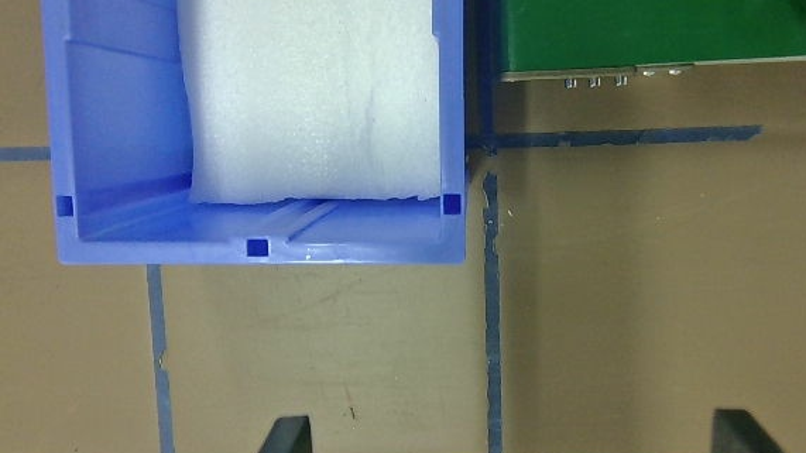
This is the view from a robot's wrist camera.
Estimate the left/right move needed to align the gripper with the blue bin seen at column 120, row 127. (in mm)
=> 198 millimetres left
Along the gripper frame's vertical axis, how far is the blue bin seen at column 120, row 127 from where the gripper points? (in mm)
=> 71 millimetres up
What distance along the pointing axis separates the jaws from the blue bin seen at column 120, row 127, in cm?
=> 20.7 centimetres
